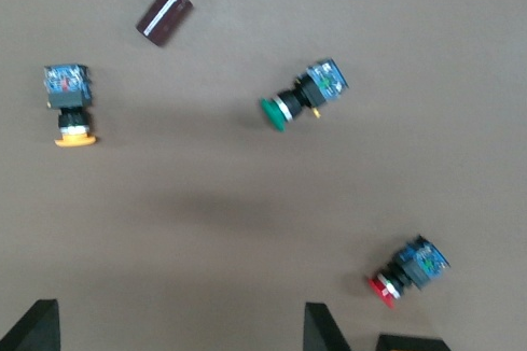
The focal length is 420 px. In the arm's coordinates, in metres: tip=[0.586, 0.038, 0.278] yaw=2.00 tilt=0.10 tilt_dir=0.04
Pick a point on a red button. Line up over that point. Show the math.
Red button: at (407, 269)
Going straight down, the gripper lands at: (209, 162)
Offset right in the picture ≈ 0.206 m
Offset up in the picture ≈ -0.112 m
Picture right, in the arm's axes = (cos(yaw), sin(yaw)) = (cos(2.00), sin(2.00)) = (-0.416, 0.909)
Picture up, in the arm's axes = (-sin(yaw), cos(yaw)) = (-0.909, -0.416)
Move = offset right * picture right + offset up * picture up = 0.206 * (-0.416, 0.909) + (-0.112) * (-0.909, -0.416) = (0.016, 0.234) m
New position = tip + move = (0.586, 0.038) + (0.016, 0.234) = (0.602, 0.272) m
Length of the move = sqrt(0.016^2 + 0.234^2) = 0.235 m
Lined up to begin with (within 0.02 m)? 0.235 >= 0.02, so no
